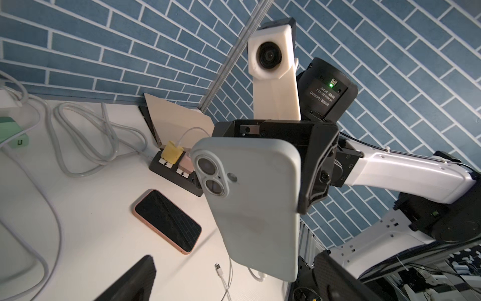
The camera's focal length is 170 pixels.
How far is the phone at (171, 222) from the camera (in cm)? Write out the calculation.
Physical size ≈ 14.8 cm
Edges: (141, 199), (196, 242)
Size in the image = √((196 − 141)² + (242 − 199)²) = 70 px
Depth = focal length × physical size / size in the image = 170 × 14.8 / 70 = 35.9 cm
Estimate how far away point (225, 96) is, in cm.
81.2
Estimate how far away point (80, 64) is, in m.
0.404
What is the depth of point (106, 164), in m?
0.365
